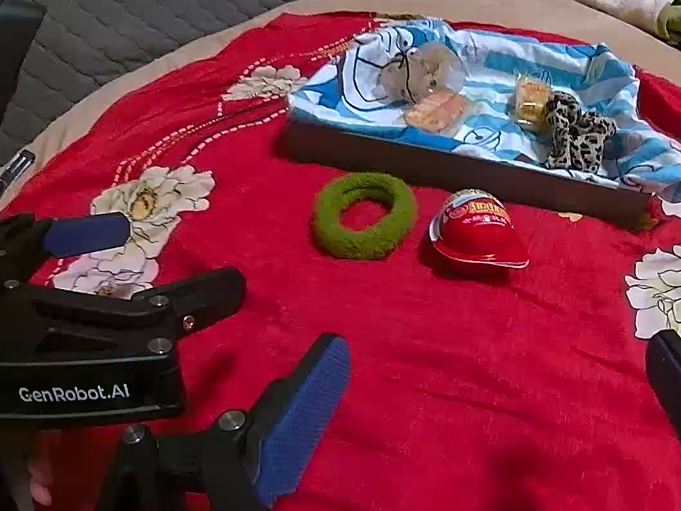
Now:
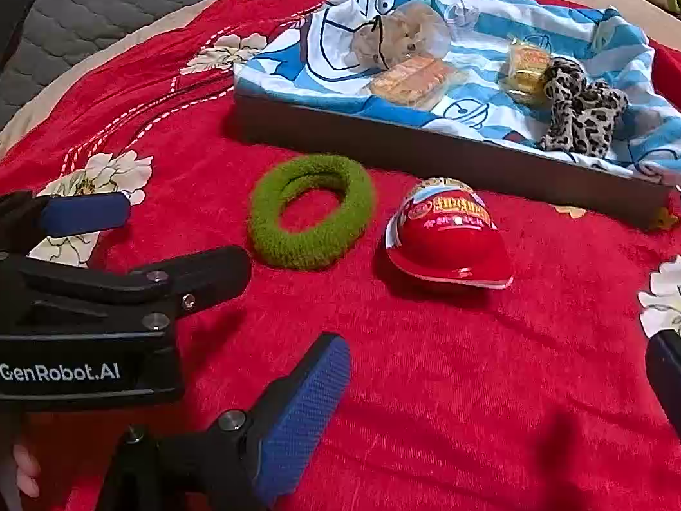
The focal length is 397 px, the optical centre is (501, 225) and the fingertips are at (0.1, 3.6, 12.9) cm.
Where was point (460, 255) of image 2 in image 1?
[488, 244]
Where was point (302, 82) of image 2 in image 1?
[343, 111]
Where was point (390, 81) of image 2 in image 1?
[419, 113]
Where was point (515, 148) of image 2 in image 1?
[525, 167]
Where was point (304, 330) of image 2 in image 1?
[372, 304]
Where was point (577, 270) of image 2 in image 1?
[576, 259]
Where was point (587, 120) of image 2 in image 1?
[582, 144]
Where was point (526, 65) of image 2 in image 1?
[531, 98]
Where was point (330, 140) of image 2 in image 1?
[375, 161]
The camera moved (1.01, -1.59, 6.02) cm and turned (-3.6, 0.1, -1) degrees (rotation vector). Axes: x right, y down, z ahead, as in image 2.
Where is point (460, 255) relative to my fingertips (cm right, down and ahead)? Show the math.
In image 1: (488, 244)
Lens distortion: small
Corrected for the turn = (488, 244) rotated by (3.6, -0.1, 1) degrees = (487, 219)
Parallax in y = 219 - 255 = -36 px
Pixels from centre = 219 - 225 = -6 px
Depth = (focal length · move down - pixels from centre · move ahead) / parallax = (397 · (-1.59) - (-6) · 6.02) / (-36) = (-631.23 - (-36.12)) / (-36) = -595.11 / (-36) = 16.5 cm
Right of the camera = (x - centre x) · depth / focal length = (460 - 501) · 16.5 / 397 = -1.7 cm
Down from the camera = (y - centre y) · depth / focal length = (255 - 225) · 16.5 / 397 = 1.2 cm
From the fingertips = (right, down, depth) - fingertips = (-1.7, 1.2, 16.5) - (0.1, 3.6, 12.9) = (-1.8, -2.4, 3.6) cm
Between the fingers? no
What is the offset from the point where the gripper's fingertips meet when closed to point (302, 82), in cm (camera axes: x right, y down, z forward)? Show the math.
In image 1: (343, 111)
Lens distortion: too large to triangulate
Depth ≈ 27.6 cm
Right of the camera ≈ -16.0 cm
Down from the camera ≈ -11.5 cm
From the fingertips = (right, down, depth) - fingertips = (-16.0, -11.5, 27.6) - (0.1, 3.6, 12.9) = (-16.1, -15.1, 14.7) cm
Between the fingers? no
